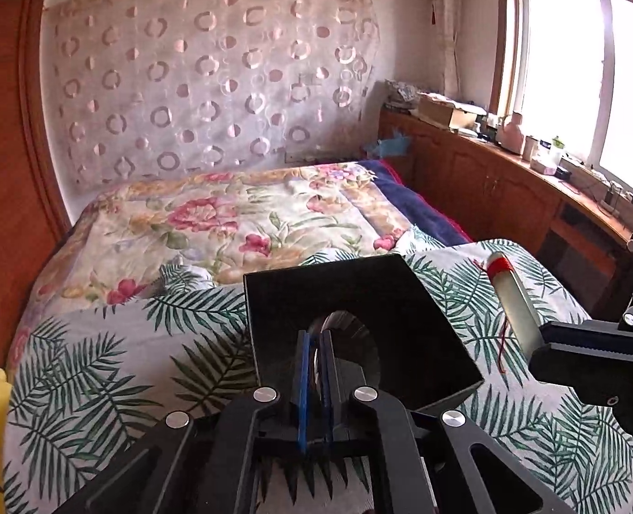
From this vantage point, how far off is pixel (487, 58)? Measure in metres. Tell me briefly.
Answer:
Around 1.29 m.
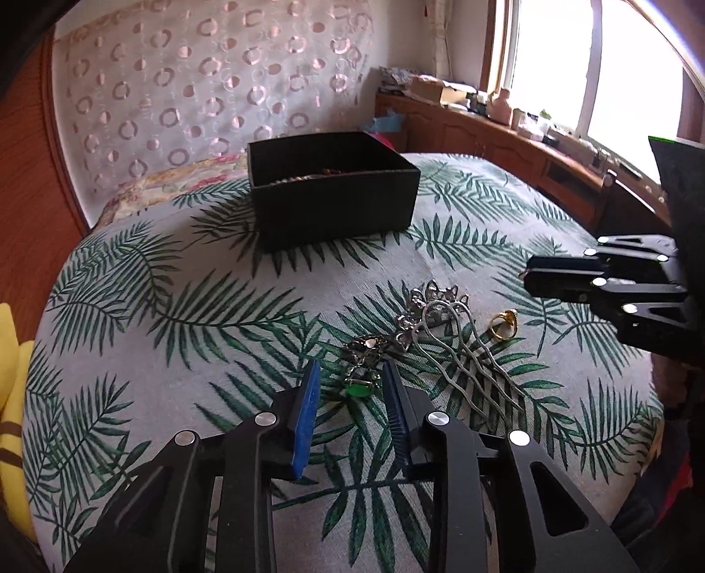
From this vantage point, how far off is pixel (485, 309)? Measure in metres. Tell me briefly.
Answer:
Around 0.17 m.
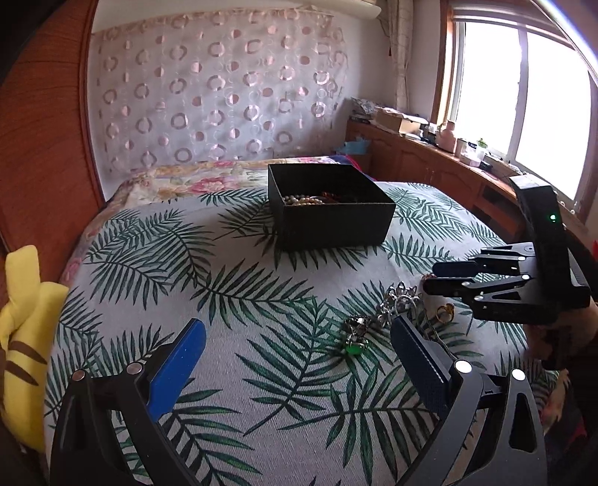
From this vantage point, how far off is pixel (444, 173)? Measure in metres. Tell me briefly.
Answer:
Around 1.21 m.
